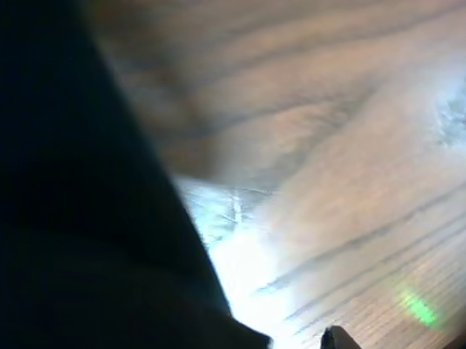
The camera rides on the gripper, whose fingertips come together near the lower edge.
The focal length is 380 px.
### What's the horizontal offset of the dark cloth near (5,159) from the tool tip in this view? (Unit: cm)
left: 5.7

